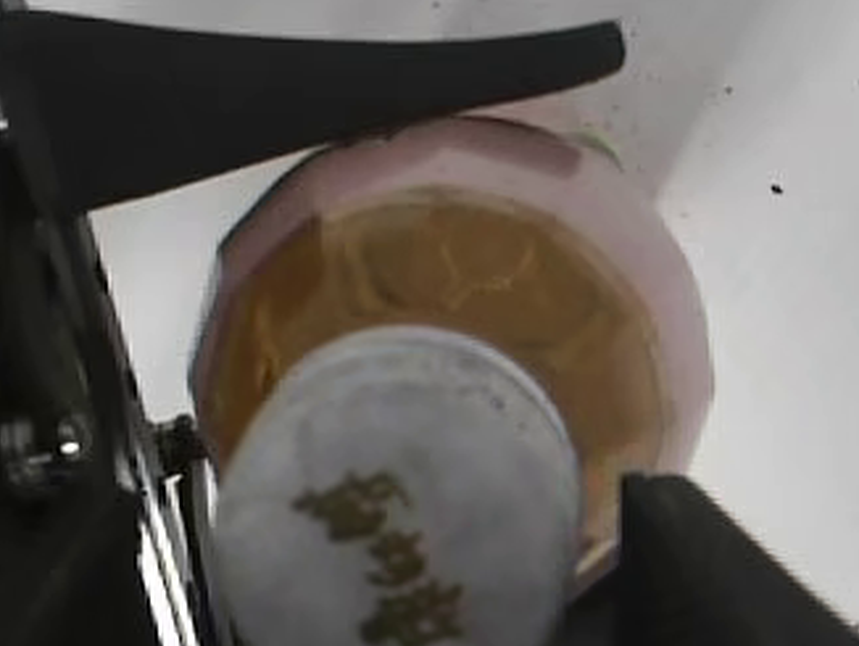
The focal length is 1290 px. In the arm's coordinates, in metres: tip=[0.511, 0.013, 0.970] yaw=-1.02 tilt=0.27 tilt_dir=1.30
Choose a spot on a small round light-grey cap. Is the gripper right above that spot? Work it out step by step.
Small round light-grey cap: at (393, 515)
Going straight down, the gripper lands at: (516, 239)
Error right in the image ≈ 0.006 m, after correcting for the viewing angle (in raw pixels, the point is left of the landing spot)
Error up in the image ≈ 0.020 m, after correcting for the viewing angle (in raw pixels, the point is below the landing spot)
Image right, in the arm's axes = (cos(yaw), sin(yaw)) = (cos(-1.02), sin(-1.02)) = (0.523, -0.852)
Image up, in the arm's axes = (-sin(yaw), cos(yaw)) = (0.852, 0.523)
Move = error right × image right + error up × image up = 0.006 × (0.523, -0.852) + 0.020 × (0.852, 0.523) = (0.020, 0.005) m
New position = tip + move = (0.511, 0.013) + (0.020, 0.005) = (0.531, 0.018) m
Length of the move = √(0.020² + 0.005²) = 0.021 m
Lined up (within 0.02 m)? 0.021 ≥ 0.02, so no
